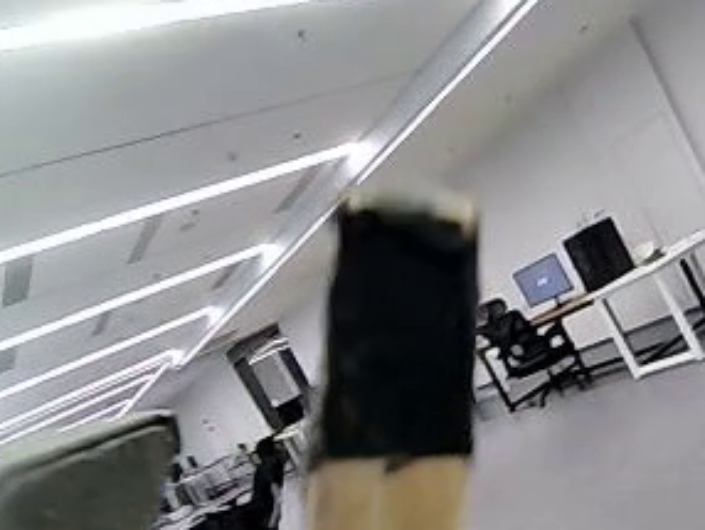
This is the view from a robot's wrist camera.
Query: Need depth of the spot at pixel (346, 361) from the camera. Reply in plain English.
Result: That's 81 millimetres.
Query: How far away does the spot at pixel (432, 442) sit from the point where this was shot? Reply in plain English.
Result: About 79 millimetres.
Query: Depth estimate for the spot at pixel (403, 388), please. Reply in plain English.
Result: About 81 millimetres.
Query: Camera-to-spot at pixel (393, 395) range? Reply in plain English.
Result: Approximately 80 millimetres.
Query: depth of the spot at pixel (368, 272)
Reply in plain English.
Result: 85 millimetres, roughly.
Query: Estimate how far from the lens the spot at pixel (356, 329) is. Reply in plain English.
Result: Somewhere near 83 millimetres.
